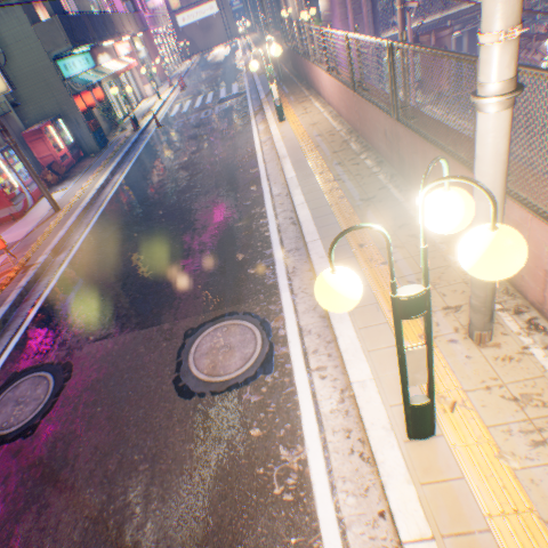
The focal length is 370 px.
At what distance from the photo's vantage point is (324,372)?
427cm

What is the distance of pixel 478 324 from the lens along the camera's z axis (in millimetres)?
3724

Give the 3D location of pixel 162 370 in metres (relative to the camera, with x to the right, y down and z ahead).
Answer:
(-1.55, 1.33, 4.94)

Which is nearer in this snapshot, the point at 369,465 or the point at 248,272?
the point at 369,465

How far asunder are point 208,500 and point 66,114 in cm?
1822

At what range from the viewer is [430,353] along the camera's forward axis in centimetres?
266

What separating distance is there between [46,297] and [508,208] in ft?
26.8

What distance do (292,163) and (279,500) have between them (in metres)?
7.27

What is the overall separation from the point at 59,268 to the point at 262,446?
710cm

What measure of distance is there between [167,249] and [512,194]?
6039 millimetres

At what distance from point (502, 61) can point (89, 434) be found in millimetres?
5360

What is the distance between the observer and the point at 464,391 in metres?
3.53

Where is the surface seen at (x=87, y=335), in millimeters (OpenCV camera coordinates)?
(-3227, 1049, 6019)

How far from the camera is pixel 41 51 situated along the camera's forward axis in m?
14.5

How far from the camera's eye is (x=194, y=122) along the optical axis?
1679 cm

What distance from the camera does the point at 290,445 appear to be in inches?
146

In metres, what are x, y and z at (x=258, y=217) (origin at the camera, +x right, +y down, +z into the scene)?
(-0.36, -1.20, 7.67)

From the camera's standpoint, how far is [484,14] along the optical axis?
225cm

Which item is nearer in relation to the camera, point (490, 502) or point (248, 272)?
point (490, 502)

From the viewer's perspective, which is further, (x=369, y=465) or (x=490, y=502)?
(x=369, y=465)

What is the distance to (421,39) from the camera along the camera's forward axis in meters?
10.4

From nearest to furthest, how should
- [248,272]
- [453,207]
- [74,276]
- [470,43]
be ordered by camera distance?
1. [453,207]
2. [248,272]
3. [74,276]
4. [470,43]

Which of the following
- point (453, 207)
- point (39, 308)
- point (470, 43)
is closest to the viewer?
point (453, 207)
